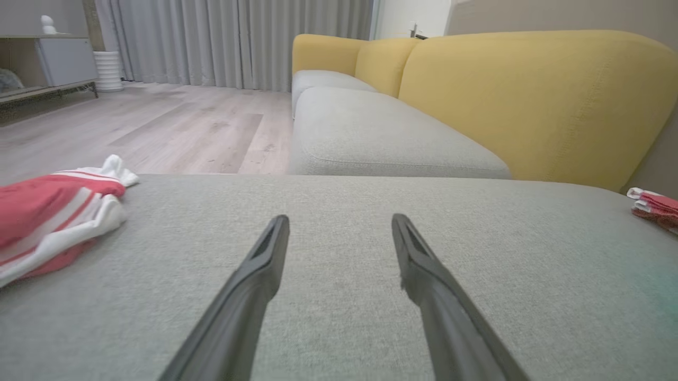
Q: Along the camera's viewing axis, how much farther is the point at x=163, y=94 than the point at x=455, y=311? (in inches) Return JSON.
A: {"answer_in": 97.5}
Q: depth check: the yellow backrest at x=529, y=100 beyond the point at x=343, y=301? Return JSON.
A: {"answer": true}
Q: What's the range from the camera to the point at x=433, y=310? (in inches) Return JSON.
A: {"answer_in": 2.7}
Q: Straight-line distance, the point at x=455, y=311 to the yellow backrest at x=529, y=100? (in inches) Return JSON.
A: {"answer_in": 33.3}
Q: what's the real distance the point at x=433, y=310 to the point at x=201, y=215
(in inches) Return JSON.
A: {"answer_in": 10.1}
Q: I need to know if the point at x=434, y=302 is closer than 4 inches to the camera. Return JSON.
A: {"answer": true}
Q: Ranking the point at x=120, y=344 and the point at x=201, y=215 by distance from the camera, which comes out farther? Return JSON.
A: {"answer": "point at x=201, y=215"}
